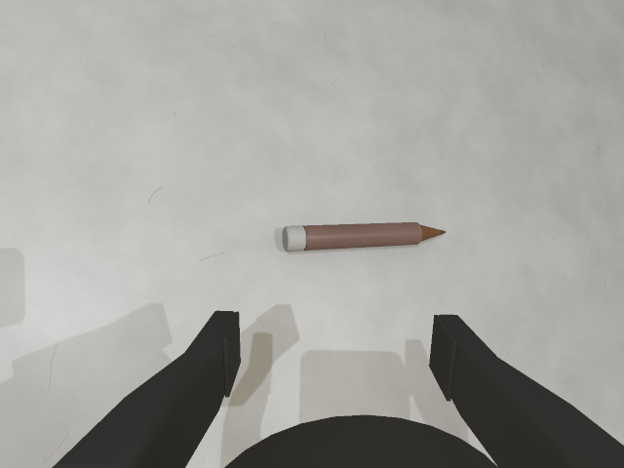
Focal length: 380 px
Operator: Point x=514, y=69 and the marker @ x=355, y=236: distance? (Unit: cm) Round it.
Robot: 26
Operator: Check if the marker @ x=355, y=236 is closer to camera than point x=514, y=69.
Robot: yes
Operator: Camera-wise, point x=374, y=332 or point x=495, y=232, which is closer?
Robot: point x=374, y=332
